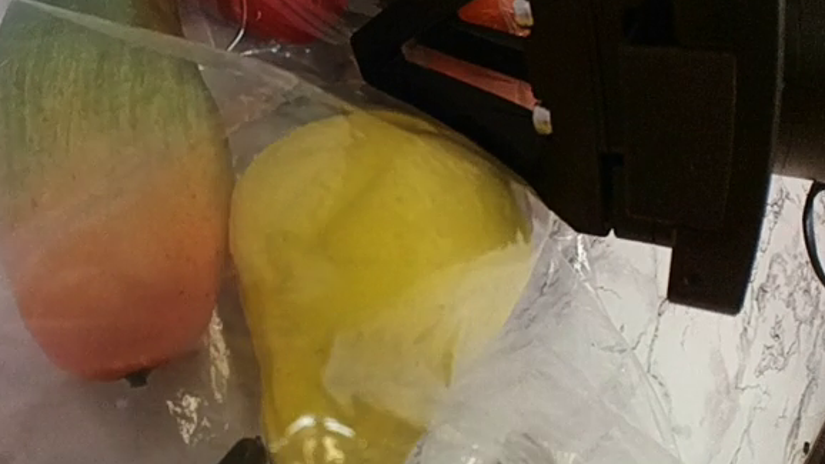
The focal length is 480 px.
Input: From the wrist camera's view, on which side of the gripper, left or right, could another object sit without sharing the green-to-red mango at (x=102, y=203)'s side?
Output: right
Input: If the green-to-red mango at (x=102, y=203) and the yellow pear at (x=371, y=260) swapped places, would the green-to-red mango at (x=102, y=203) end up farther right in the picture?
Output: yes
